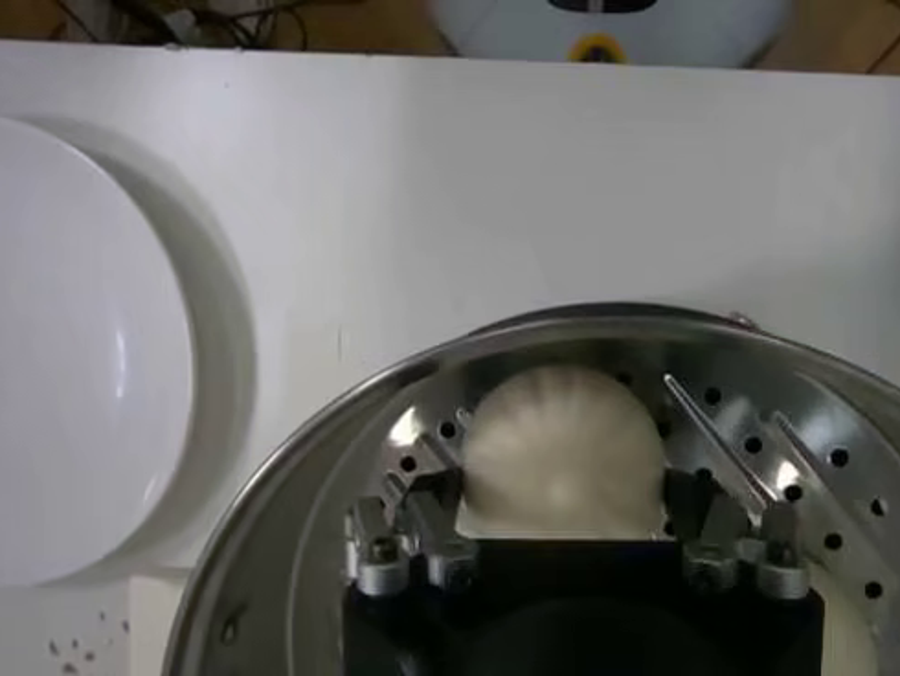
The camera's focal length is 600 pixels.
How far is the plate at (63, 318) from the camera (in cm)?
41.4
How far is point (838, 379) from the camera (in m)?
0.168
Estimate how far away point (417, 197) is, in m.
0.391
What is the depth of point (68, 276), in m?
0.416
